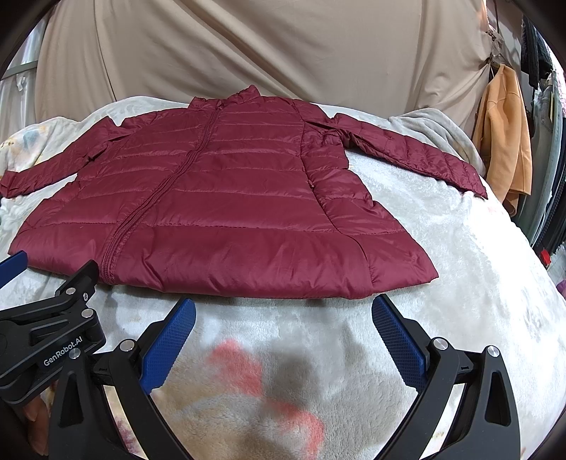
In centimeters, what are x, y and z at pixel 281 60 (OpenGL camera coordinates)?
(-0.7, 46.7, -44.0)

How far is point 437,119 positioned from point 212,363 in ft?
2.489

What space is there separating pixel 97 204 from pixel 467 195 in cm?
57.5

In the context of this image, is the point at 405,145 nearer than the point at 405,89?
Yes

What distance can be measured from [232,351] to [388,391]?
0.098 meters

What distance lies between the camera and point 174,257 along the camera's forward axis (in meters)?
0.116

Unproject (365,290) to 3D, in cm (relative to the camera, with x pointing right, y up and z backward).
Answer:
(4.8, -3.2, -12.0)

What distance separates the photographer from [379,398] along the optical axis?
0.301 feet

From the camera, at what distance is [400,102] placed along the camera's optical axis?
55.0 centimetres

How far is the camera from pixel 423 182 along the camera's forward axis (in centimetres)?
31.6

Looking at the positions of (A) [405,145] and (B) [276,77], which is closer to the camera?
(A) [405,145]

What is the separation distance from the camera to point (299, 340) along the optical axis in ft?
0.399

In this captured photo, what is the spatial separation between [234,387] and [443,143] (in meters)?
0.694

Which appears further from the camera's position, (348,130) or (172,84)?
(172,84)

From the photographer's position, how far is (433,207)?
25.3 centimetres

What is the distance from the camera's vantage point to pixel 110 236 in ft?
0.399

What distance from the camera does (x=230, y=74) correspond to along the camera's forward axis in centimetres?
45.5

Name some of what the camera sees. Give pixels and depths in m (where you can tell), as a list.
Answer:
- maroon quilted puffer jacket (219, 212): 0.151 m
- orange garment (506, 123)
- pale fleece blanket (460, 265): 0.165 m
